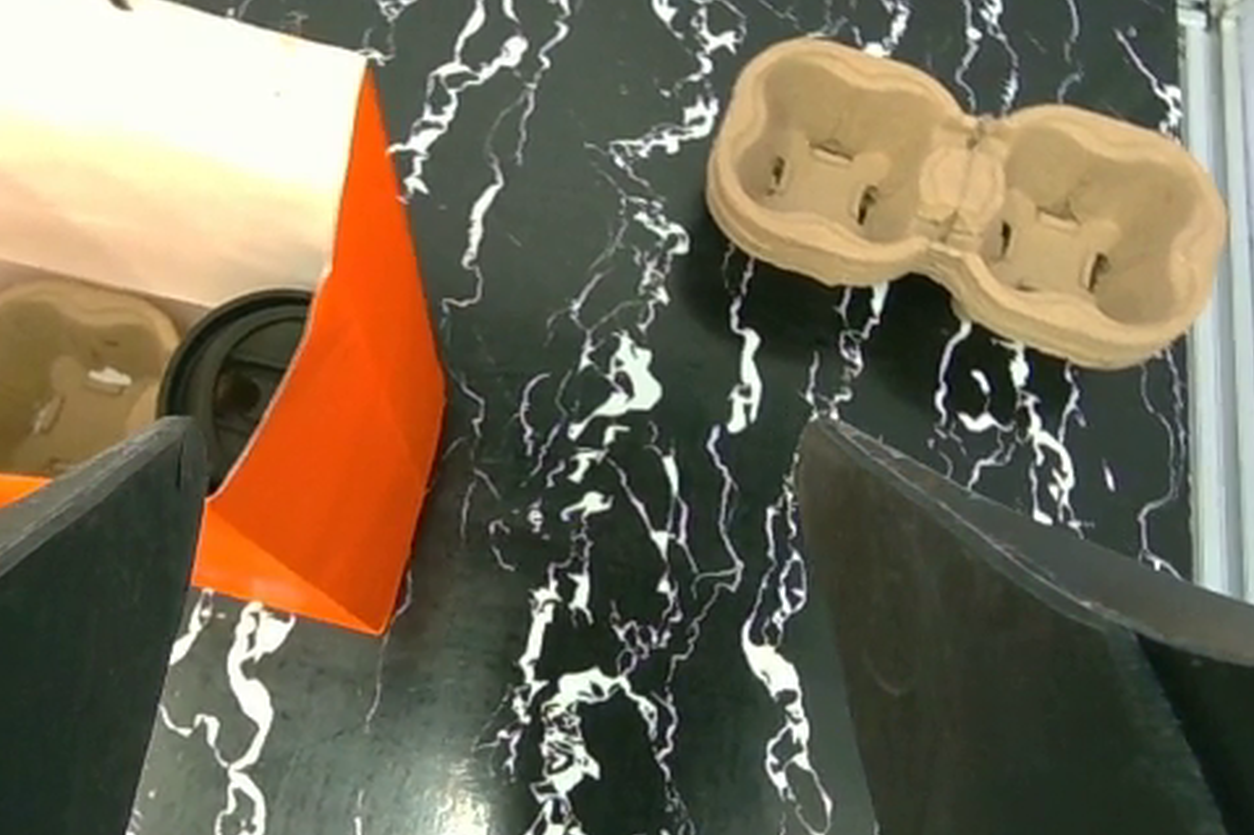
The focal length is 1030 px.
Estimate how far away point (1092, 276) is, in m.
0.472
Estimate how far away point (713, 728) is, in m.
0.429
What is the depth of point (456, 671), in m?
0.439
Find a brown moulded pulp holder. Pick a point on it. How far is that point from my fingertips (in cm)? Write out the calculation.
Where the fingertips would meet: pixel (498, 443), depth: about 14.9 cm
Brown moulded pulp holder: pixel (1066, 226), depth: about 48.0 cm
Ahead = object depth - fingertip depth = 48.0 - 14.9 = 33.1 cm
Right of the fingertips: about 26.4 cm
Down from the fingertips: about -5.9 cm
Distance = sqrt(ahead^2 + right^2 + down^2) = sqrt(33.1^2 + 26.4^2 + (-5.9)^2) = 42.7 cm
